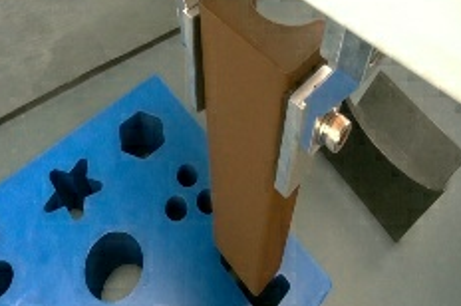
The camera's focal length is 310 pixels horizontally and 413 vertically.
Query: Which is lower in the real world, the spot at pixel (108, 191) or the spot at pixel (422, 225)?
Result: spot at pixel (422, 225)
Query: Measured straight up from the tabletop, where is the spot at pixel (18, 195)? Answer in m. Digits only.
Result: 0.049
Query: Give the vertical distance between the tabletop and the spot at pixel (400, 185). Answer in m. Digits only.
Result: 0.048
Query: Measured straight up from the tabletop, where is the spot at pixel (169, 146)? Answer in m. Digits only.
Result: 0.049
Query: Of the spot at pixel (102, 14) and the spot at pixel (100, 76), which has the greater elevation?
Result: spot at pixel (102, 14)
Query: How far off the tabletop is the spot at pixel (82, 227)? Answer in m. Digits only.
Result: 0.050
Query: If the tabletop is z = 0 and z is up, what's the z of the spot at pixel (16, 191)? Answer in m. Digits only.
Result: 0.050
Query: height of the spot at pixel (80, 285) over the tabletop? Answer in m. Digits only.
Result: 0.049
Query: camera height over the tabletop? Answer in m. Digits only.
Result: 0.276
